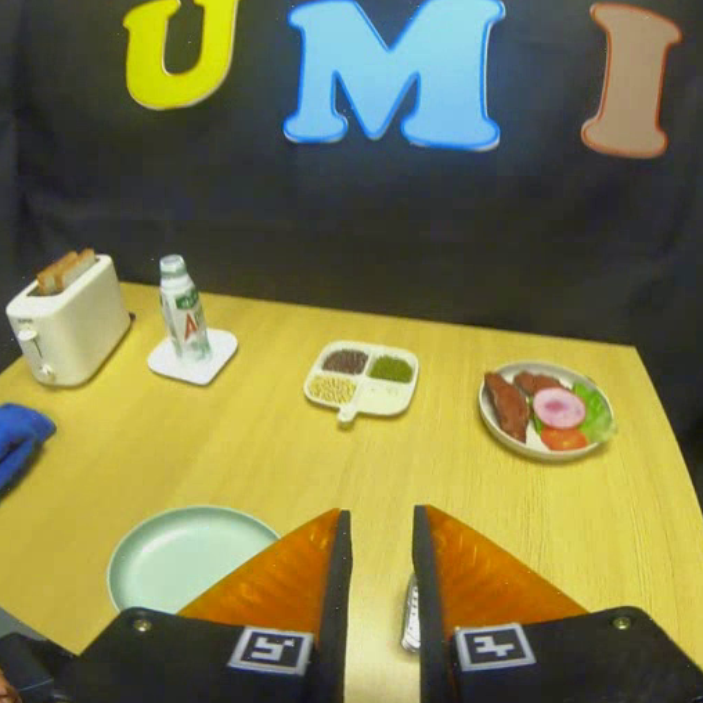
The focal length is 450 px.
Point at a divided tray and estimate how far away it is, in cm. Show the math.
Location: (366, 379)
Endpoints: (307, 376), (412, 393)
Size in pixels = √((412 − 307)² + (393 − 376)²) = 106 px
True size ≈ 16.2 cm
Distance = focal length × true size ÷ size in pixels = 450 × 16.2 ÷ 106 = 68.8 cm
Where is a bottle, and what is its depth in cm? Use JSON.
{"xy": [183, 307], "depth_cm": 64.8}
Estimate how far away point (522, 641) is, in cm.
6.2
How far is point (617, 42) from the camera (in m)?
0.48
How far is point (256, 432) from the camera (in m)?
0.59
